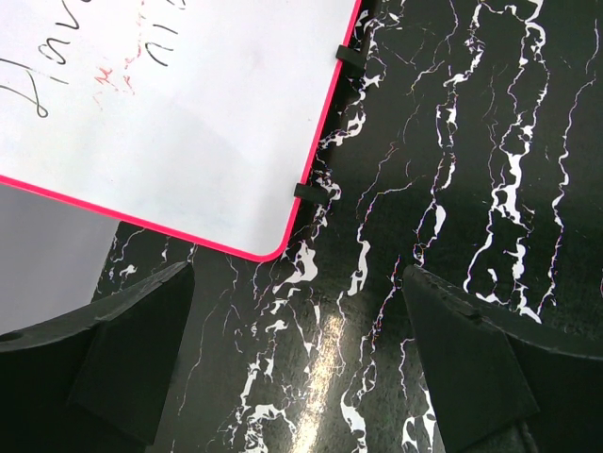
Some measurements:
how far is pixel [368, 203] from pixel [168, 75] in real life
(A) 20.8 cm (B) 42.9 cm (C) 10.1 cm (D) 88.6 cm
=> A
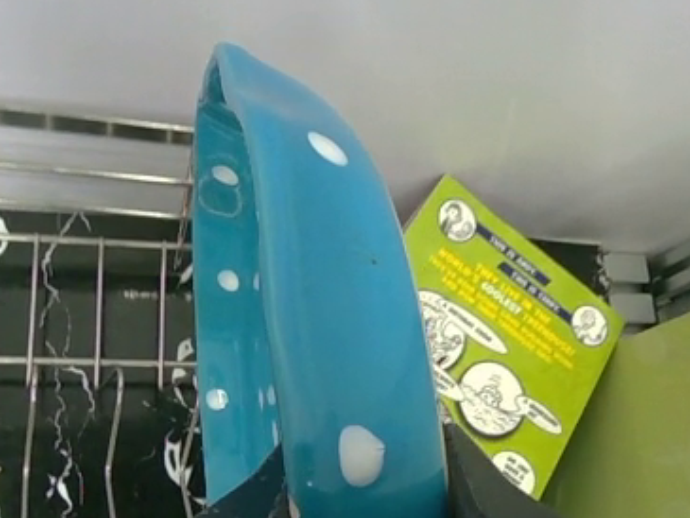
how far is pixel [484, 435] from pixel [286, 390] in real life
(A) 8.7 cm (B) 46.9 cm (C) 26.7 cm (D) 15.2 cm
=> C
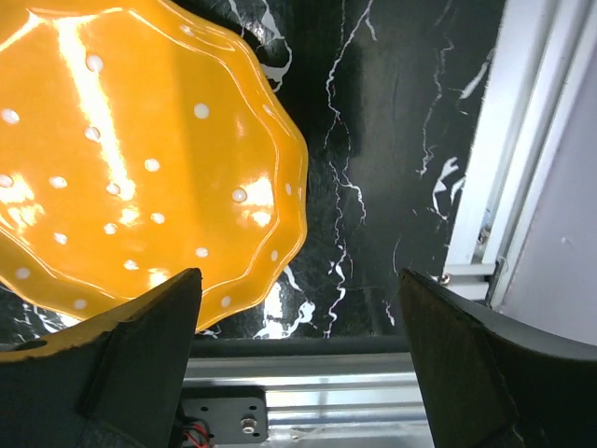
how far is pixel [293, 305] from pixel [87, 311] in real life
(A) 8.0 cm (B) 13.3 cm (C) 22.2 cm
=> B
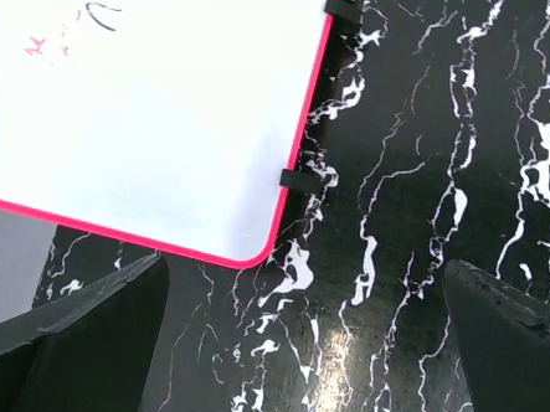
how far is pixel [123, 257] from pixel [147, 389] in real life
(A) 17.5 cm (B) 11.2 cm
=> B
